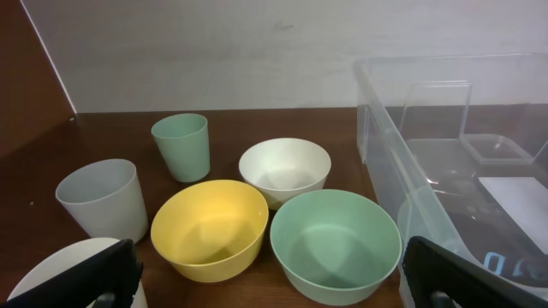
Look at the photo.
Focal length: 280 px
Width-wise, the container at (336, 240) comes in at 118 millimetres.
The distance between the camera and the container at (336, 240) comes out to 305 millimetres.
